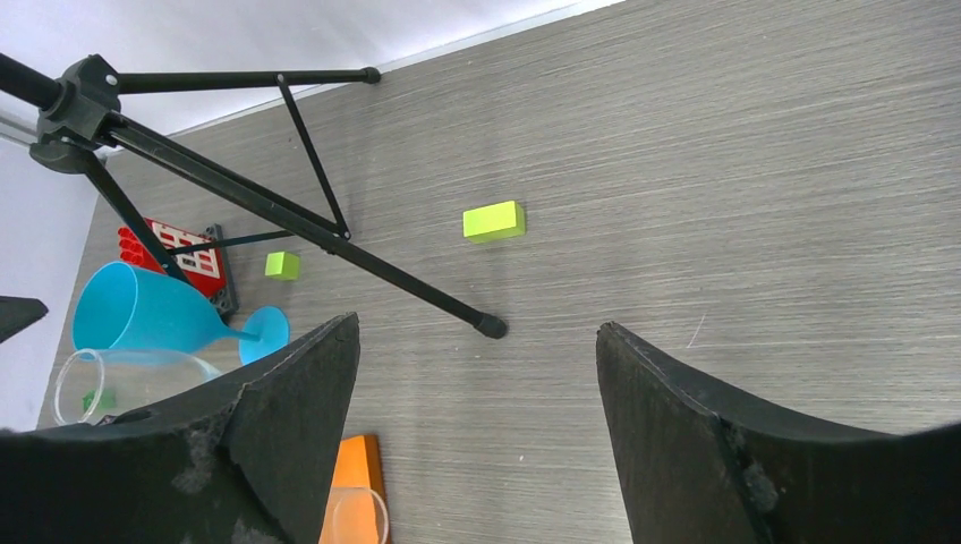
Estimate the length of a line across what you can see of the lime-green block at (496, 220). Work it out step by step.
Real size ≈ 5.5 cm
Endpoints: (463, 227), (523, 216)
Apparent size = √((523 − 463)² + (227 − 216)²) = 61 px
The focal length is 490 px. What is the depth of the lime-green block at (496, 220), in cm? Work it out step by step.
Depth = focal length × real size ÷ apparent size = 490 × 5.5 ÷ 61 = 44.2 cm
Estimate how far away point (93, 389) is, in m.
0.31
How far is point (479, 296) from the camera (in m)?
0.44
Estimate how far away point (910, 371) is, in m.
0.30
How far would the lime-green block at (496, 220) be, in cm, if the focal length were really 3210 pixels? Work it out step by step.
Depth = focal length × real size ÷ apparent size = 3210 × 5.5 ÷ 61 = 289.4 cm
